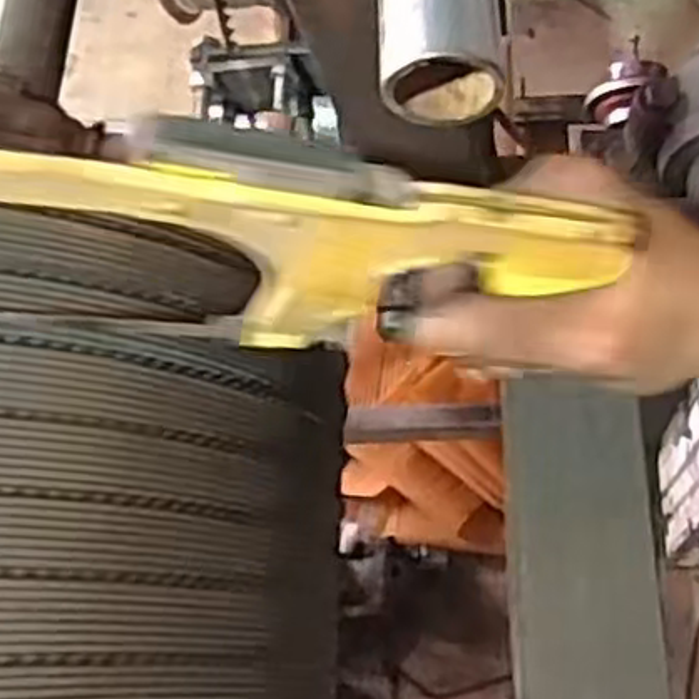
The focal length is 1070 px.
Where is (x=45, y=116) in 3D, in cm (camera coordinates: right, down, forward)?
(-15.7, -12.5, 58.6)

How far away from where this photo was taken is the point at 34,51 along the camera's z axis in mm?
634

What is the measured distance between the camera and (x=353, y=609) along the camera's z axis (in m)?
1.215

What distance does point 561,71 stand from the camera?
1.445 meters

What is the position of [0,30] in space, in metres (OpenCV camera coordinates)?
(-0.194, -0.182, 0.625)

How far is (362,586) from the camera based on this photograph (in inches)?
49.06

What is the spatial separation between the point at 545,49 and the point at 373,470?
64.3 centimetres

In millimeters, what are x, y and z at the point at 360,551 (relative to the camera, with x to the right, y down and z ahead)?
(19, 222, 1279)

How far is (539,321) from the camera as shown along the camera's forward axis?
35.2cm

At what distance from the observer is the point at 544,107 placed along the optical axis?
42.43 inches

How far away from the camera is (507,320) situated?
1.159 feet

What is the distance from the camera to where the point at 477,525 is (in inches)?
49.98

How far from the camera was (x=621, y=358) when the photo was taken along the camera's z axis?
346 millimetres
